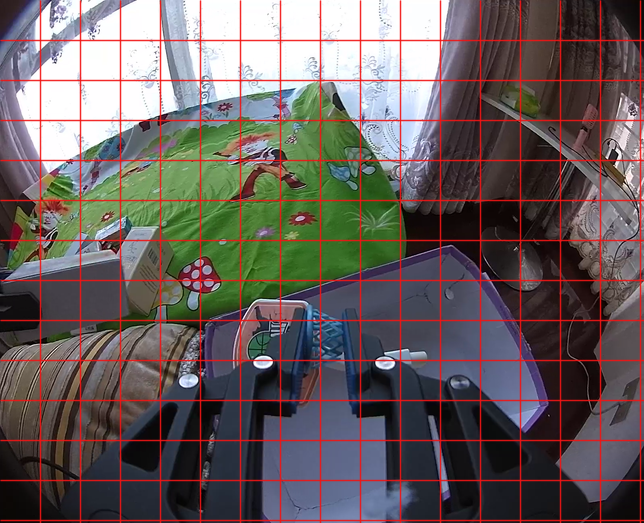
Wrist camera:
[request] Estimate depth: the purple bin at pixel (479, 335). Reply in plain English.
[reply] Depth: 26.2 centimeters.
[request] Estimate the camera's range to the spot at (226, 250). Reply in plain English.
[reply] Depth: 29.0 centimeters.
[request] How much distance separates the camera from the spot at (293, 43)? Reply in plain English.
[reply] Estimated at 55.1 centimeters.
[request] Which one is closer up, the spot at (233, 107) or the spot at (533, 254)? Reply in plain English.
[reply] Pretty sure it's the spot at (233, 107).
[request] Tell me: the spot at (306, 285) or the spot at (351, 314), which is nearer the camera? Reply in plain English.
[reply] Closer: the spot at (351, 314)
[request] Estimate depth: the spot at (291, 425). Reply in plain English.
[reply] Around 24.3 centimeters.
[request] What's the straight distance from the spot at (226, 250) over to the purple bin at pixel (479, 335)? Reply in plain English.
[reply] About 34.3 centimeters.
